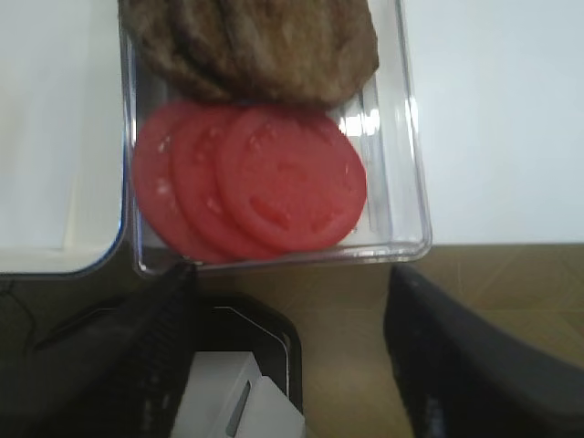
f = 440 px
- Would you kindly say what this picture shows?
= It shows a gripper's view of a clear container with tomato slices and browned, patty-like food inside.
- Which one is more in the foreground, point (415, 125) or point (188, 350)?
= point (188, 350)
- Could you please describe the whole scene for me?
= A clear container holds overlapping red tomato slices, with browned, patty-like pieces behind them. Pale surfaces or trays sit on either side of it. Blurry dark gripper fingers reach in from the bottom, where a black cable and a white object can also be seen.
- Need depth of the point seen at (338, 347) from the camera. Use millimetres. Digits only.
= 698
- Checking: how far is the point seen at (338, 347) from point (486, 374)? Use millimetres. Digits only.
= 664
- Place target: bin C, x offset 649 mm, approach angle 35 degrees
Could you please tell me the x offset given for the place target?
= The x offset is 649 mm.
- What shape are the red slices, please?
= The red slices are round.
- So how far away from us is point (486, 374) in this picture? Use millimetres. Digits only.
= 66
